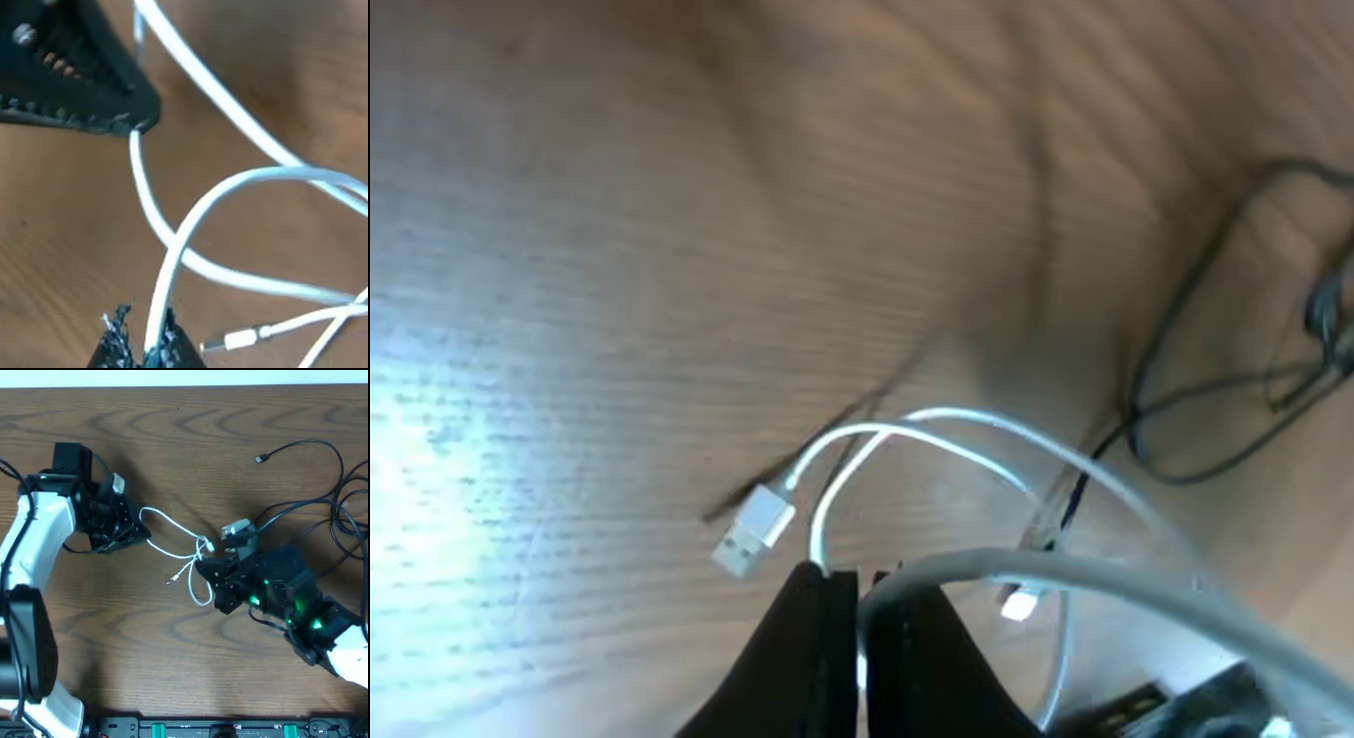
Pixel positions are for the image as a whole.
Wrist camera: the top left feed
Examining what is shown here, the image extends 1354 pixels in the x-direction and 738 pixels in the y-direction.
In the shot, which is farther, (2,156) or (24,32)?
(2,156)

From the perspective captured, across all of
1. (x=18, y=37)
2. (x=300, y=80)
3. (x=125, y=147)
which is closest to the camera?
(x=18, y=37)

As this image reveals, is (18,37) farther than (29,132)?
No

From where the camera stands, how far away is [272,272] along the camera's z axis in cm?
25.4

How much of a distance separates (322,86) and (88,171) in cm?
16.7

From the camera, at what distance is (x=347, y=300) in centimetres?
22.5

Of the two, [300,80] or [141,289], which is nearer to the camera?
[141,289]

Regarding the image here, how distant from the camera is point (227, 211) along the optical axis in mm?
284

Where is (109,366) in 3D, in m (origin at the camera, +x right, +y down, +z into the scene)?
(-0.013, 0.032, 0.082)

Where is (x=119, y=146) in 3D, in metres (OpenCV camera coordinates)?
(-0.047, -0.027, 0.350)

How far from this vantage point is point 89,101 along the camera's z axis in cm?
18.5

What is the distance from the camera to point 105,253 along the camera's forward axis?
0.306 meters

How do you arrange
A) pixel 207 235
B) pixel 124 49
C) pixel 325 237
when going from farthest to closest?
1. pixel 207 235
2. pixel 325 237
3. pixel 124 49

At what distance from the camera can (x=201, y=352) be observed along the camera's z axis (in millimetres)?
248

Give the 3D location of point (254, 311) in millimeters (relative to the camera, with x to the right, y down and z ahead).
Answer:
(35, 64, 248)

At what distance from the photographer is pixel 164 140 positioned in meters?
0.334

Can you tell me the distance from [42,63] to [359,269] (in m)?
0.169

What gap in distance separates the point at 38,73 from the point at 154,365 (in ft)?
0.401

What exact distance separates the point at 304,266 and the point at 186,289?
6.4 cm

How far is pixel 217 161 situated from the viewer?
1.001ft

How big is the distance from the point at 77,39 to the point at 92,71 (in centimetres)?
1.3

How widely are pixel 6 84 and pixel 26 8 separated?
0.029 meters

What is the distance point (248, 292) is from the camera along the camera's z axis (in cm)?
25.5
